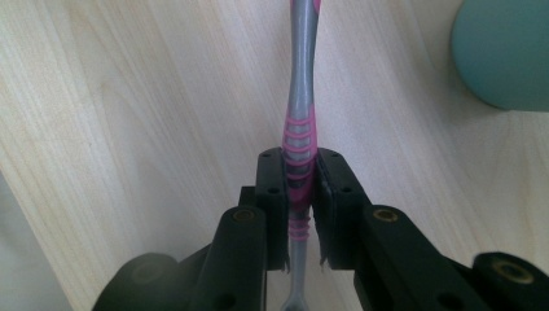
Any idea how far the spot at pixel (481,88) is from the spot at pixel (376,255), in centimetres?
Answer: Around 12.0 centimetres
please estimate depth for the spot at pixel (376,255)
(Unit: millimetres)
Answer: Around 62 millimetres
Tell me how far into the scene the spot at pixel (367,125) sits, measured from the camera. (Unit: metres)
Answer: Around 0.147 metres
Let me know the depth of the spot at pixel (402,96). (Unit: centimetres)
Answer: Around 14.6 centimetres
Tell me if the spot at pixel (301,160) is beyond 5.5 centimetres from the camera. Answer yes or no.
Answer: Yes
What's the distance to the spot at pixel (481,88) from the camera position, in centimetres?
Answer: Around 13.6 centimetres
